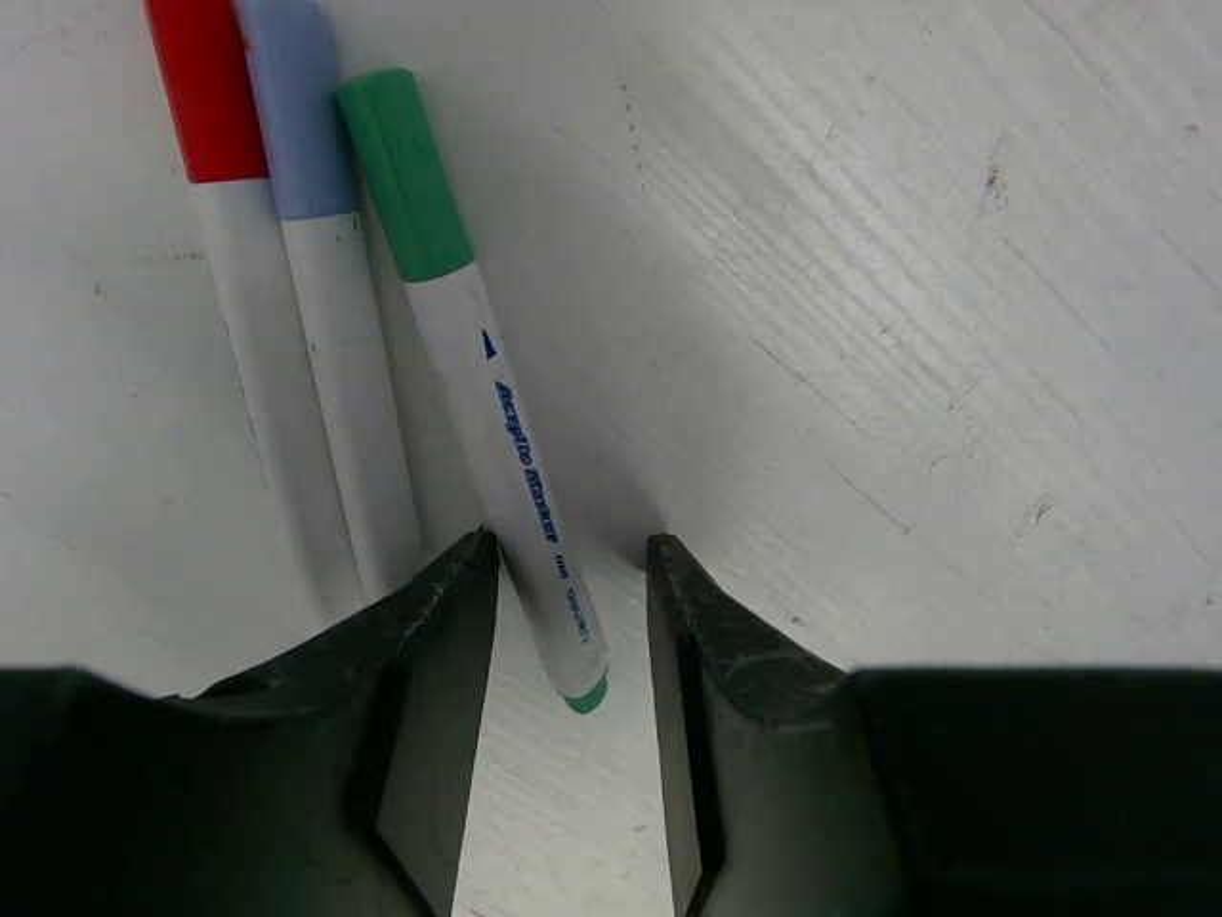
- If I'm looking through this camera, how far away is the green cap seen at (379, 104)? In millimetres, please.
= 109
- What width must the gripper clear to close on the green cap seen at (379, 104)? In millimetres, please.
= 11
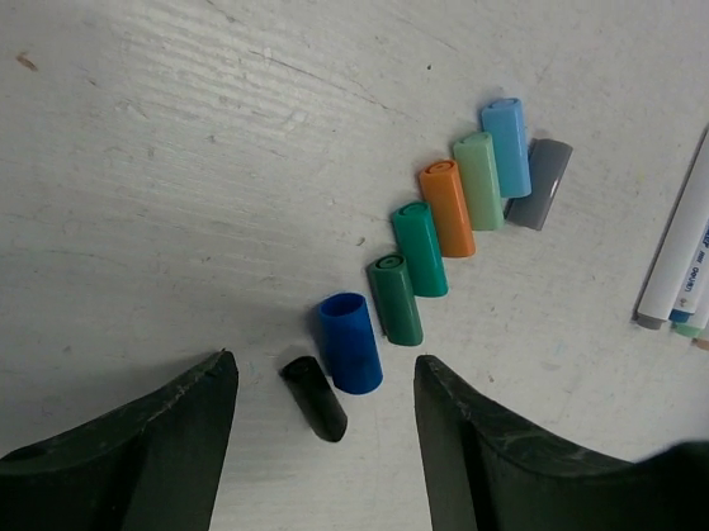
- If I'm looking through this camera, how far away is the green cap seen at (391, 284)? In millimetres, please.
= 158
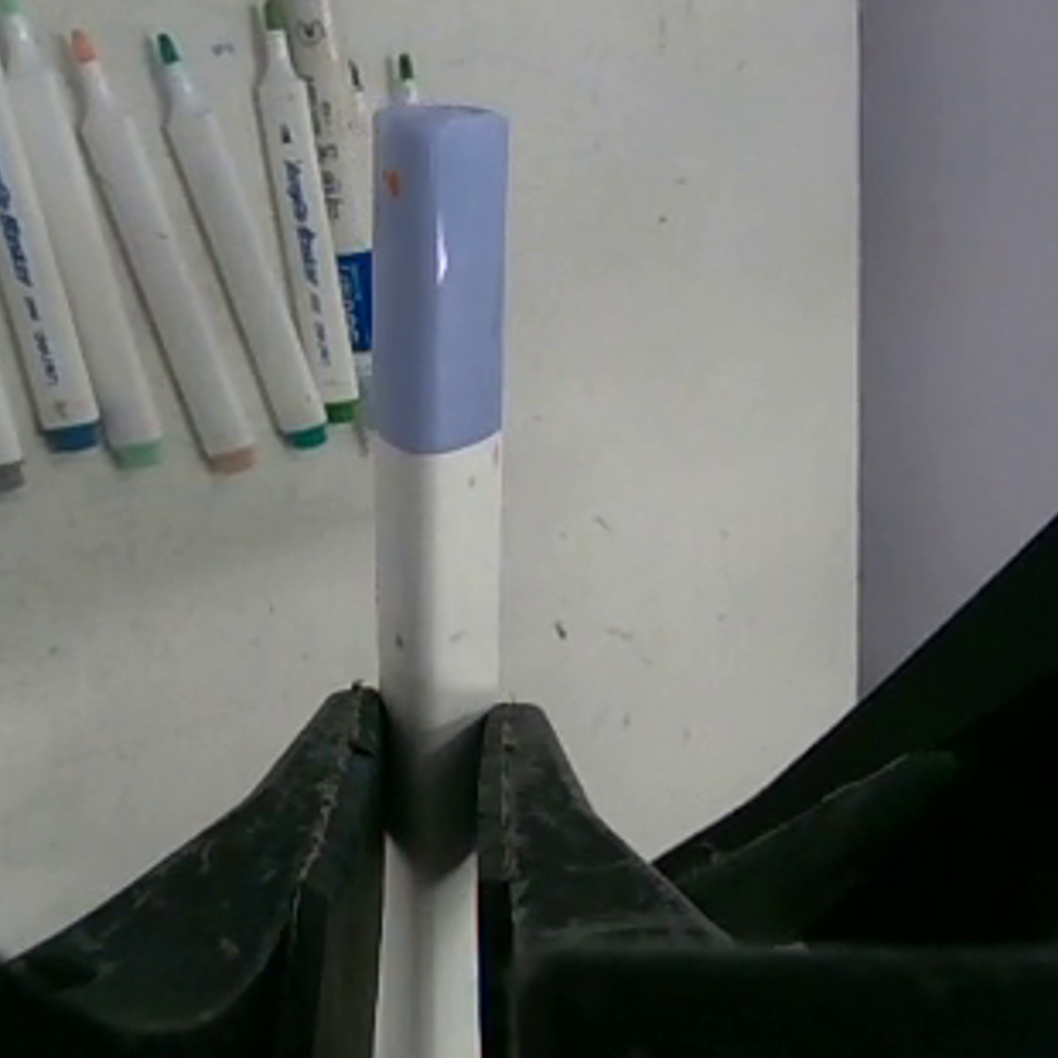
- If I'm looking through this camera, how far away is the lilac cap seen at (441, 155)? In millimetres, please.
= 113
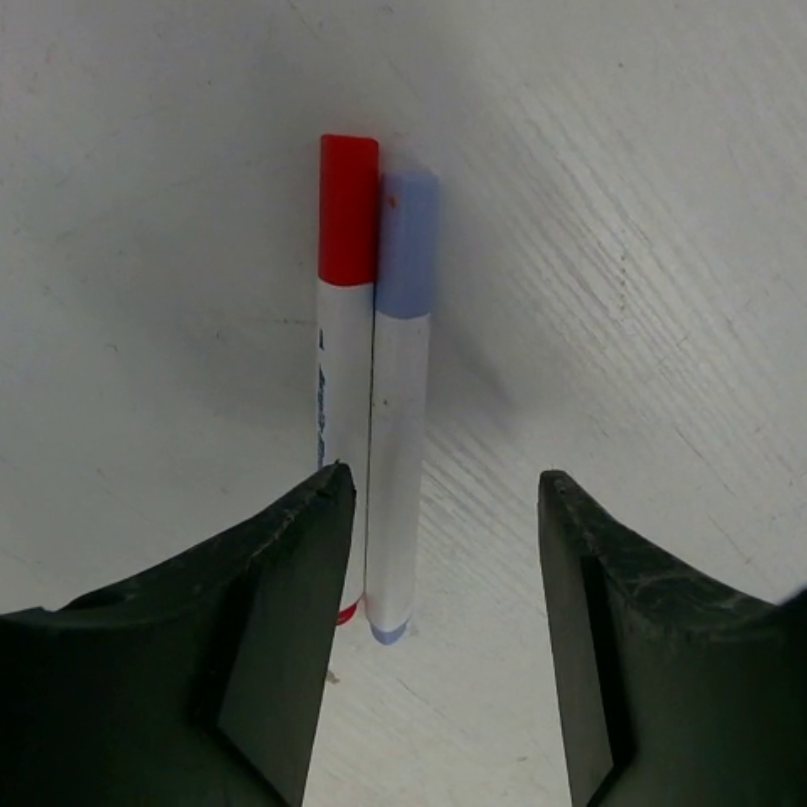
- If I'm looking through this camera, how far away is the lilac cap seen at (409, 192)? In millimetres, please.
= 141
